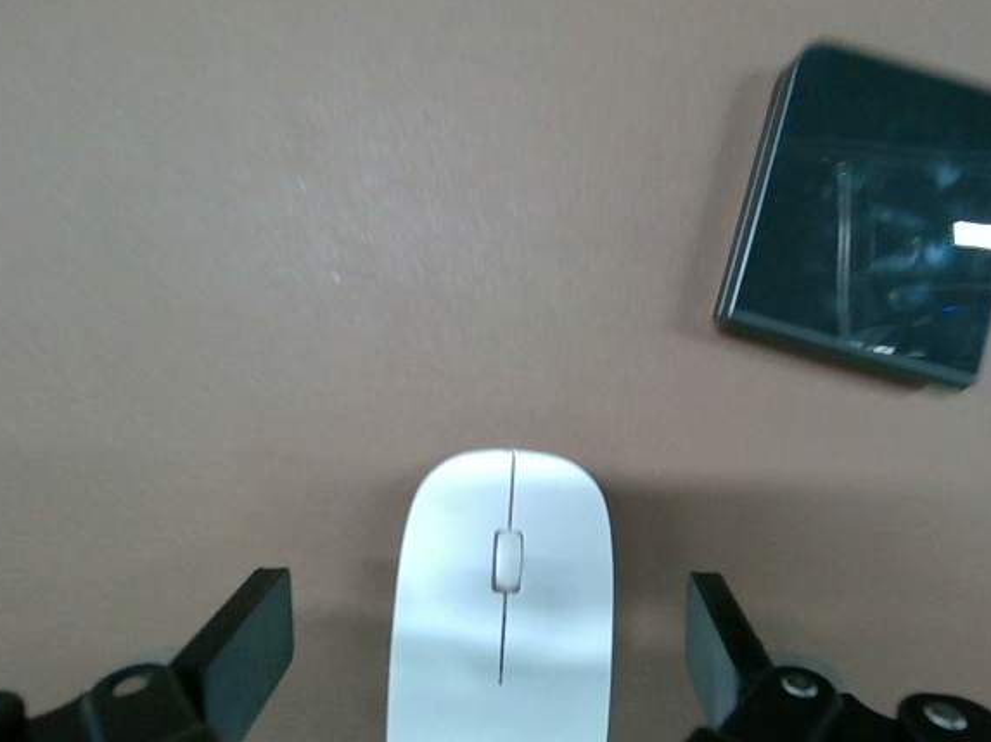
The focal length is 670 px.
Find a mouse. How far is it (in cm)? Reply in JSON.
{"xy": [502, 604], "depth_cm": 16.8}
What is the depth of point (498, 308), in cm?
18.9
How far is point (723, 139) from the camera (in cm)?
19.0
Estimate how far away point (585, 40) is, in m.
0.190
